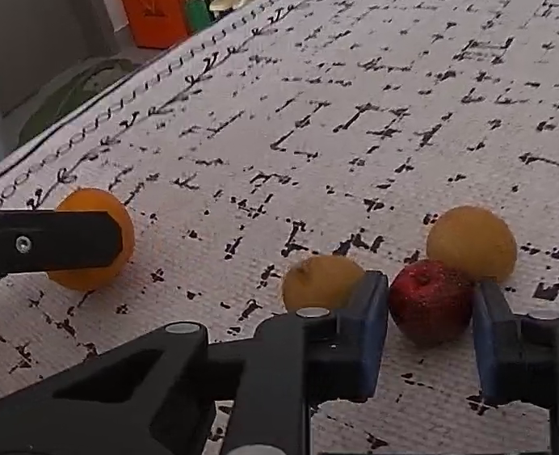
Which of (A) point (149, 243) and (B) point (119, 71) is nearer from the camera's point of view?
(A) point (149, 243)

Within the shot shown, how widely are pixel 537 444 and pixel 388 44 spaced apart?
25.1 centimetres

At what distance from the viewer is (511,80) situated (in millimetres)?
265

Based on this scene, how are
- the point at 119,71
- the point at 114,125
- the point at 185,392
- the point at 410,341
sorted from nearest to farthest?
the point at 185,392, the point at 410,341, the point at 114,125, the point at 119,71

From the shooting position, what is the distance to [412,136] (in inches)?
9.86

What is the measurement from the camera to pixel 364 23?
366 millimetres

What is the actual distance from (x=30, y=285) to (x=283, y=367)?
0.669ft

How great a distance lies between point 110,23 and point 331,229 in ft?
8.841

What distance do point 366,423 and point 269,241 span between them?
3.40 inches

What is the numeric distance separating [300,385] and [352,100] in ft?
0.752

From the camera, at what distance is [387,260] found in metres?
0.202

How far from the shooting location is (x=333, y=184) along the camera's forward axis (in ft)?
0.778

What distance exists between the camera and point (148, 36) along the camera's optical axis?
8.202 feet

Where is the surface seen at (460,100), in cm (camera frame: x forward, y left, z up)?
(26.4, -8.3, 5.8)

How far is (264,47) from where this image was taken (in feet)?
1.244

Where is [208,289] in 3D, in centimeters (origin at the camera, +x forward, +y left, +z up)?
(22.0, 2.6, -2.3)

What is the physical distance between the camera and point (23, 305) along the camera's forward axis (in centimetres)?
24.4

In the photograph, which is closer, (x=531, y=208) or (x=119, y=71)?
(x=531, y=208)

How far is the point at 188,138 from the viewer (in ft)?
1.009

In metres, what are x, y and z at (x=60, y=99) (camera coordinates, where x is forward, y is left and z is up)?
(2.398, 0.943, 0.494)

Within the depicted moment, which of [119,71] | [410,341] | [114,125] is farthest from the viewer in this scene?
[119,71]

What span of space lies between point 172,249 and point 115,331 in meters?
0.043

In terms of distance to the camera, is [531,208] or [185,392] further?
[531,208]
